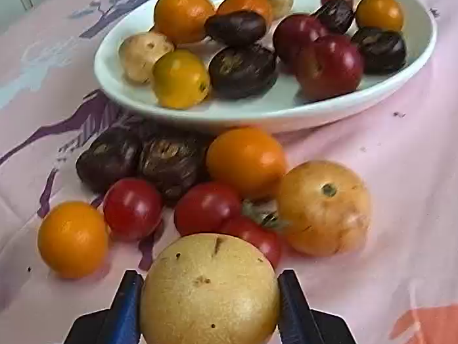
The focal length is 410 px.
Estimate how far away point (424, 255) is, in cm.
15.8
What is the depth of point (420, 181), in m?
0.19
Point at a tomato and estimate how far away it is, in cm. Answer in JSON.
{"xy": [134, 201], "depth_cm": 19.0}
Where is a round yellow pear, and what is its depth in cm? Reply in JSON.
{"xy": [210, 290], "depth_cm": 10.2}
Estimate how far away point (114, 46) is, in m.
0.32
